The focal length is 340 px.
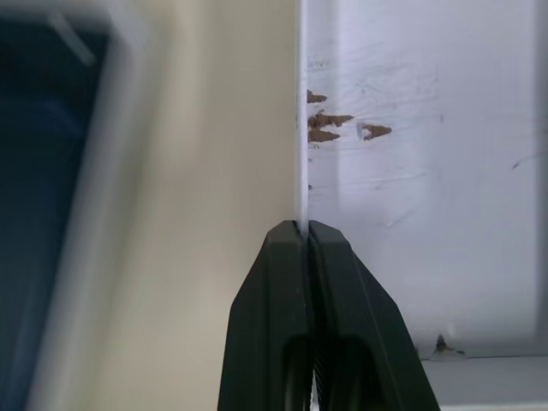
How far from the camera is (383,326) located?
0.197 feet

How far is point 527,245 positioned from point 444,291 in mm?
32

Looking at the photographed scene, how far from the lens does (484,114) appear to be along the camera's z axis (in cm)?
11.6

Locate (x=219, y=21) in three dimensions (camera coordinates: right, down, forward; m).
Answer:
(-0.020, -0.075, 0.136)

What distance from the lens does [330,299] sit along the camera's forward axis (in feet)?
0.207

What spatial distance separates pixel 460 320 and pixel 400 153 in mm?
58

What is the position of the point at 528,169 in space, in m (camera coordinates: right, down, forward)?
(0.088, -0.012, 0.113)

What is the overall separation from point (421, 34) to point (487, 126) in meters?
0.039

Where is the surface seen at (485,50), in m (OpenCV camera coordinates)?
(0.076, -0.054, 0.117)

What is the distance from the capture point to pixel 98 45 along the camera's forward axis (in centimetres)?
12.7

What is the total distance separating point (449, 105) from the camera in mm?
116

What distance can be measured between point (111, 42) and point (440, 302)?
15.1 cm

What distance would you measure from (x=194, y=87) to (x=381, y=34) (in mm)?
72

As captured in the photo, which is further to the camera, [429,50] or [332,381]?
[429,50]

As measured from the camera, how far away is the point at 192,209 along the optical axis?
0.425 feet

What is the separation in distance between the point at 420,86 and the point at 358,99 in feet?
0.073

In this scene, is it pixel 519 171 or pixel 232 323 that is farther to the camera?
pixel 519 171

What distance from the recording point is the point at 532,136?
0.114 m

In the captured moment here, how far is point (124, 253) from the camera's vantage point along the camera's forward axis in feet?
0.405

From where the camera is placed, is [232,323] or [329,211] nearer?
[232,323]

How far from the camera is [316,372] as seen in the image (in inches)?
2.62
